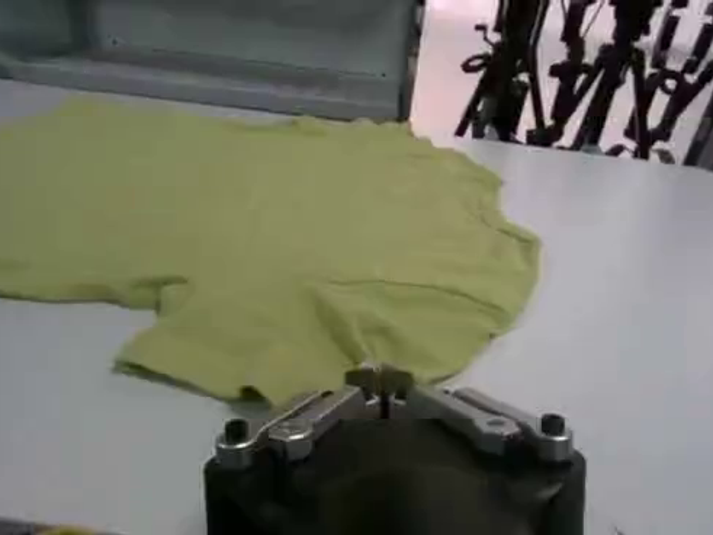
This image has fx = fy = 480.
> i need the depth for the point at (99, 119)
56.0 cm, roughly.
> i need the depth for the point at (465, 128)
136.6 cm, roughly.
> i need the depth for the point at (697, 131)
121.0 cm, roughly.
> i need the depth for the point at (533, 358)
25.2 cm, roughly.
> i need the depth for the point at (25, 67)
113.1 cm, roughly.
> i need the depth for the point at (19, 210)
34.2 cm, roughly.
